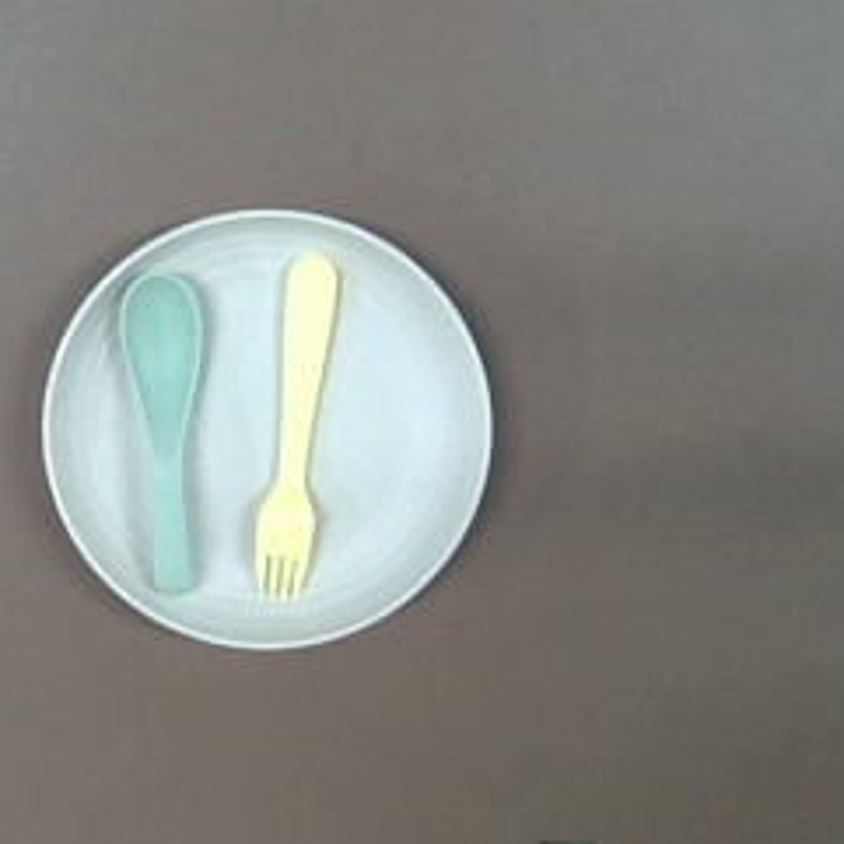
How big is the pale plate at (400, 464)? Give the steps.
Actual size ≈ 20.0 cm
Opposite edges: (43, 430), (488, 430)
Apparent size = 488 - 43 = 445 px
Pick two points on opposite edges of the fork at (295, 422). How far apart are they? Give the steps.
Actual size ≈ 15.9 cm
Opposite edges: (279, 597), (311, 252)
Apparent size = √((311 - 279)² + (597 - 252)²) = 346 px
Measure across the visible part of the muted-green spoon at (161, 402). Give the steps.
Actual size ≈ 14.4 cm
Opposite edges: (161, 274), (161, 590)
Apparent size = 590 - 274 = 316 px
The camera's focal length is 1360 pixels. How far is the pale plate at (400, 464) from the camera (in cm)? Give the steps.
Depth = focal length · actual size / apparent size = 1360 · 20.0 / 445 = 61.1 cm
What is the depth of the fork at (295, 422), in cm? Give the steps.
Depth = focal length · actual size / apparent size = 1360 · 15.9 / 346 = 62.5 cm
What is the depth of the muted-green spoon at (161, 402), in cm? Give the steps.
Depth = focal length · actual size / apparent size = 1360 · 14.4 / 316 = 62.0 cm
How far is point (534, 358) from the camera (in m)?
0.620
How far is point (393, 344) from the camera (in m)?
0.616
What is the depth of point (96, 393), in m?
0.618
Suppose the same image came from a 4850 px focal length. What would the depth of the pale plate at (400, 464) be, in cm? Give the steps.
Depth = focal length · actual size / apparent size = 4850 · 20.0 / 445 = 218.0 cm
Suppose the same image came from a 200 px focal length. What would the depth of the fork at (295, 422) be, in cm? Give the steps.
Depth = focal length · actual size / apparent size = 200 · 15.9 / 346 = 9.2 cm
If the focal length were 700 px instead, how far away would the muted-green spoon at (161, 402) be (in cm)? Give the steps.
Depth = focal length · actual size / apparent size = 700 · 14.4 / 316 = 31.9 cm
